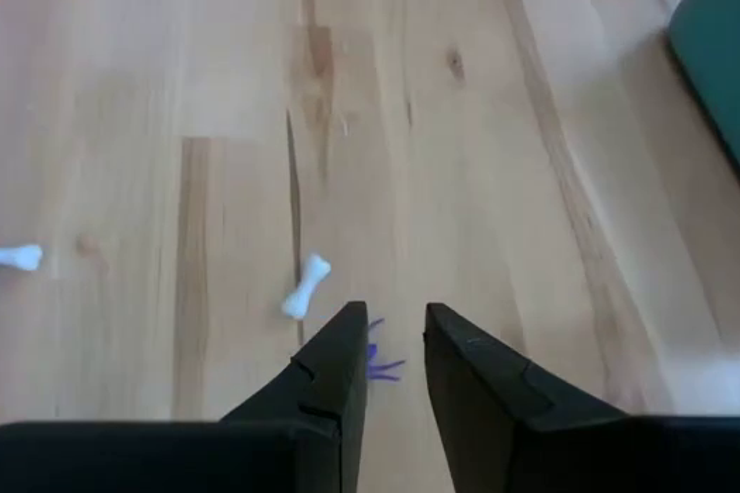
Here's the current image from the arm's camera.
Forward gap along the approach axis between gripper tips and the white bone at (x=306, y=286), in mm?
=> 59 mm.
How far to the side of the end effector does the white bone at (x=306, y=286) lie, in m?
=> Left: 0.03 m.
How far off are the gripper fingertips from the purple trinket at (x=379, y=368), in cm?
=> 6 cm.
